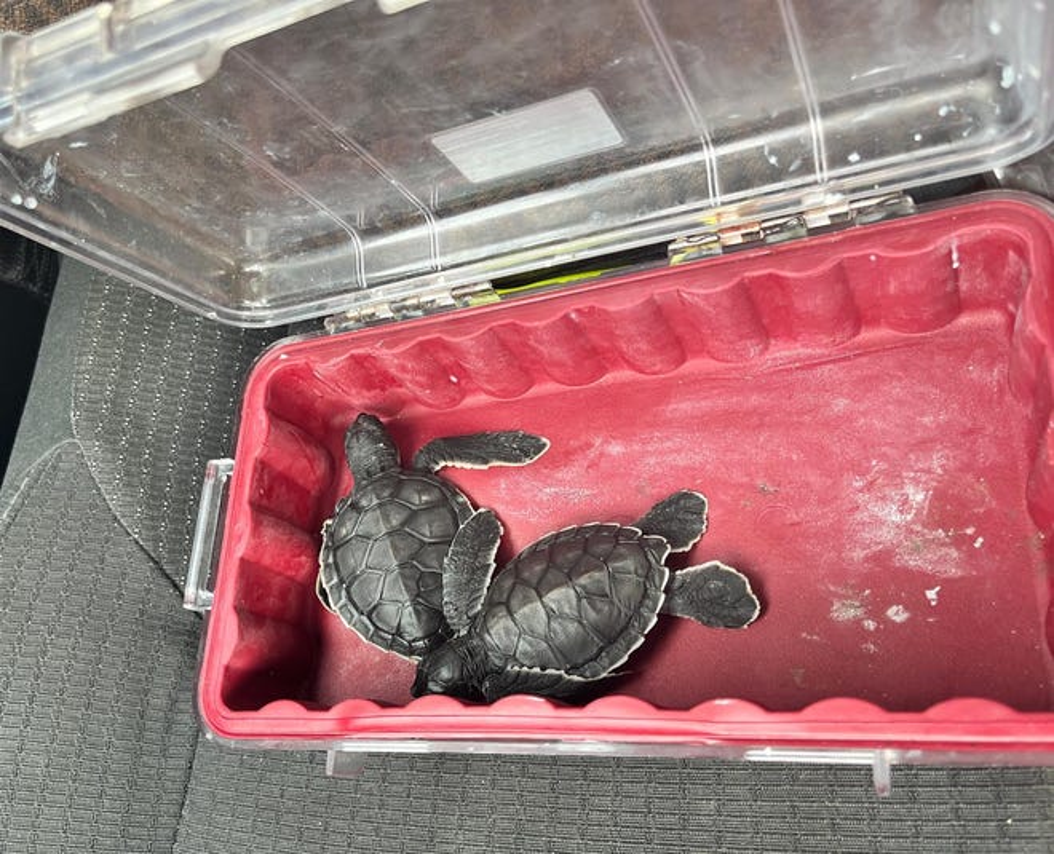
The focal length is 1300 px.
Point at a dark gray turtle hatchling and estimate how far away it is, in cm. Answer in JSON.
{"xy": [572, 604], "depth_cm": 36.9}
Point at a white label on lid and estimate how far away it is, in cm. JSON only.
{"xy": [530, 138], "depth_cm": 34.7}
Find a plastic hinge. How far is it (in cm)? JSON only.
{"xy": [788, 225], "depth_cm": 35.4}
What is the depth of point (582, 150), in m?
0.35
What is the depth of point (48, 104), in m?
0.33
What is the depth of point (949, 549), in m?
0.36
